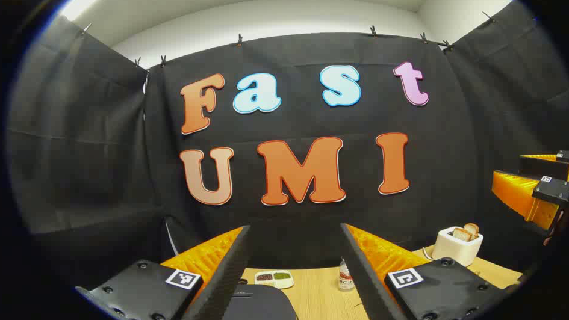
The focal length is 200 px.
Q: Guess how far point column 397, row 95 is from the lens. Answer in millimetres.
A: Roughly 696 millimetres
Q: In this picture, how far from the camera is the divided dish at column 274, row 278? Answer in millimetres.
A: Roughly 670 millimetres
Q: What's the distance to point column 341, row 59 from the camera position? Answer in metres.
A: Roughly 0.75 metres
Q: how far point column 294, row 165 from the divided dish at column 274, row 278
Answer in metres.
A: Roughly 0.56 metres
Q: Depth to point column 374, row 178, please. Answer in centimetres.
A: Roughly 71 centimetres
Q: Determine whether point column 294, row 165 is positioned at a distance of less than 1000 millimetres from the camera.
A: Yes
